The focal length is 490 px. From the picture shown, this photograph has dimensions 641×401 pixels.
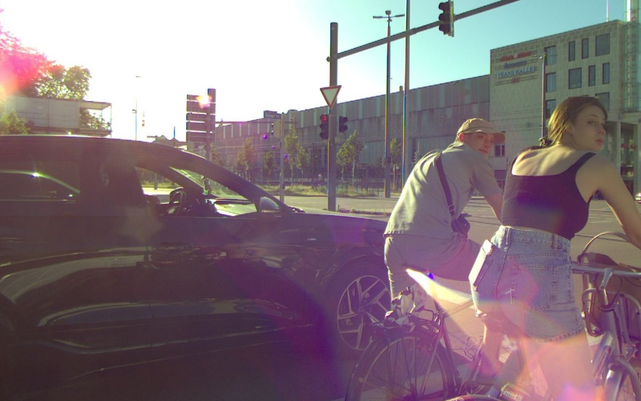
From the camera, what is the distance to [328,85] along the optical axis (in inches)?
635

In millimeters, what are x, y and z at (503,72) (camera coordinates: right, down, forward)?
(26676, -17998, 71560)

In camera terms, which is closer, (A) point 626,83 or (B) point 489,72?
(A) point 626,83

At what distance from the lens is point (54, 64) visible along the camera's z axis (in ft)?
202

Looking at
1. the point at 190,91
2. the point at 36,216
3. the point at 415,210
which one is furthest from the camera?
the point at 190,91

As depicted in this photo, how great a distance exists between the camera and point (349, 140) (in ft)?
146

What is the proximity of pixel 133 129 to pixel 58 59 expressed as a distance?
110ft

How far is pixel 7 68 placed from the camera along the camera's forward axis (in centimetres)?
4761

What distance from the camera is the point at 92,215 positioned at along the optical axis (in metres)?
2.97

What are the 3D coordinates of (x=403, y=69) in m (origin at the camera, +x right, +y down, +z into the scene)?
(3.30, -5.05, 19.59)

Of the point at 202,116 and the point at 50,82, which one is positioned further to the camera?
the point at 50,82

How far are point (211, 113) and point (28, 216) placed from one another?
31054mm

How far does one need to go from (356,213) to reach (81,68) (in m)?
67.8

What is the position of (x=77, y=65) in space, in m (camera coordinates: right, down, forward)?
(-32.46, -17.32, 63.98)

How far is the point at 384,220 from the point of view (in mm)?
2638

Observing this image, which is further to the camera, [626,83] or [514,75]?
[514,75]

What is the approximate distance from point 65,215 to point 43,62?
72.4 meters

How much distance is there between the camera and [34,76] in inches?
2362

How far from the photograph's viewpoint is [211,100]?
3282 centimetres

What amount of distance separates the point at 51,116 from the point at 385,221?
48665mm

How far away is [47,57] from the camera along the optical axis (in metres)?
63.9

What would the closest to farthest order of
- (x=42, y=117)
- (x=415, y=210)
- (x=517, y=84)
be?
(x=415, y=210) < (x=42, y=117) < (x=517, y=84)

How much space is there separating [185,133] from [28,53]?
31587 millimetres
